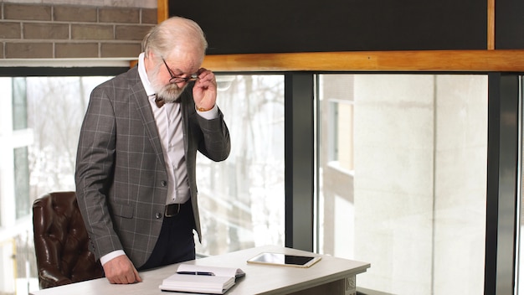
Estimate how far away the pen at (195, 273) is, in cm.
266.2
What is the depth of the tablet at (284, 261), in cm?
294.5
